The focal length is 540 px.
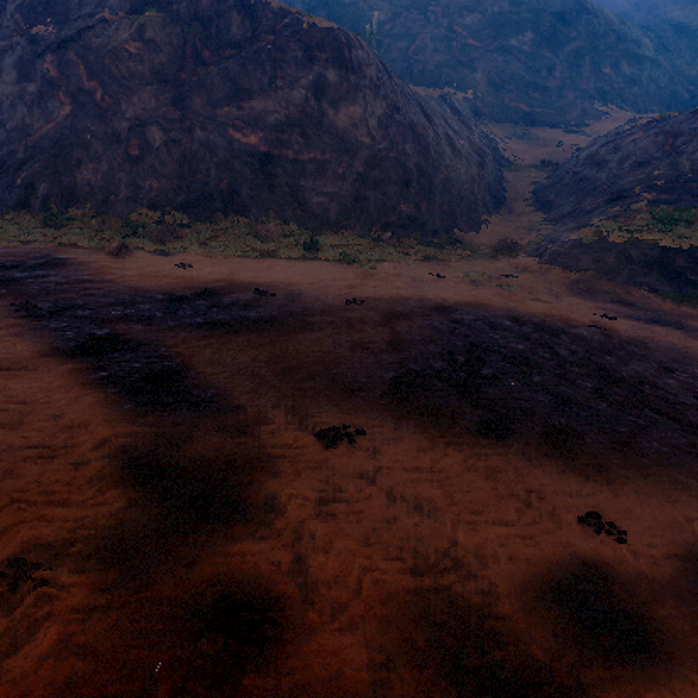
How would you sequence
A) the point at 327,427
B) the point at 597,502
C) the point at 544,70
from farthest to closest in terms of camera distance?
the point at 544,70, the point at 327,427, the point at 597,502

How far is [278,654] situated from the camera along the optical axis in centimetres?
442

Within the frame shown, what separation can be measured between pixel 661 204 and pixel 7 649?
89.5 ft

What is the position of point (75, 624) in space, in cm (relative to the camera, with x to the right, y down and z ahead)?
(-236, 237, 440)

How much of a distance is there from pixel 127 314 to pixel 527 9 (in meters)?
58.4

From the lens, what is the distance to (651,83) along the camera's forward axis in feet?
188

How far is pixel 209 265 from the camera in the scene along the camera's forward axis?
57.5 feet

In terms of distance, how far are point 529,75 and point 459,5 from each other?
33.8 feet

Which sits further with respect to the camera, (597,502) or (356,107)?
(356,107)

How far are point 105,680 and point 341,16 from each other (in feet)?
215

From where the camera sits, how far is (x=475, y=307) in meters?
16.1

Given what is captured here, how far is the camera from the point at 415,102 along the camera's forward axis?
1303 inches

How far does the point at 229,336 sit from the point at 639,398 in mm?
8342

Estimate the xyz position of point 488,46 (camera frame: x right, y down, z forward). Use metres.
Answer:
(13.10, -28.65, 54.36)

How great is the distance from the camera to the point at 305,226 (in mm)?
24257

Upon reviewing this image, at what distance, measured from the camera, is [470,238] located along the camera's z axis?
2777 centimetres

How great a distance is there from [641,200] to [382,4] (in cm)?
4386

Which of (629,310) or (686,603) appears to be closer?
(686,603)

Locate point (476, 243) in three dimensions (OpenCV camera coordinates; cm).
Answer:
(611, -505, 2707)

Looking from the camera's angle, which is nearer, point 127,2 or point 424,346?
point 424,346

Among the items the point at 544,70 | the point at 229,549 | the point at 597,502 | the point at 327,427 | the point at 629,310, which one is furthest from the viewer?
the point at 544,70

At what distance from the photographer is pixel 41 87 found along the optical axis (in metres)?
25.8

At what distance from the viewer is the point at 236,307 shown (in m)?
13.6
